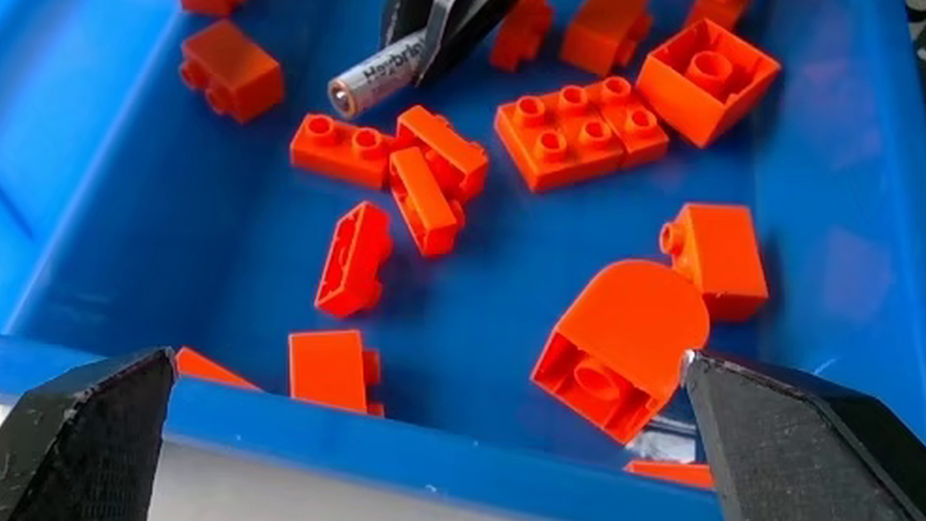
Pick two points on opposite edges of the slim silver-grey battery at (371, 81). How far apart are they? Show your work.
True span ~ 3.3 cm
Edges: (334, 104), (423, 51)
Span in the image = sqrt((423 - 334)**2 + (104 - 51)**2) = 104 px
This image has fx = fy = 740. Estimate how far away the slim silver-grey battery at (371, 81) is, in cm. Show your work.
Distance = focal length * true span / span in the image = 740 * 3.3 / 104 = 23.5 cm
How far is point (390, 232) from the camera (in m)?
0.216
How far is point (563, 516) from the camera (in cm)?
12.9
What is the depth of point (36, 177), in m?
0.202
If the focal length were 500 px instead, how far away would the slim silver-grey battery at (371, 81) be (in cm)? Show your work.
Distance = focal length * true span / span in the image = 500 * 3.3 / 104 = 15.9 cm
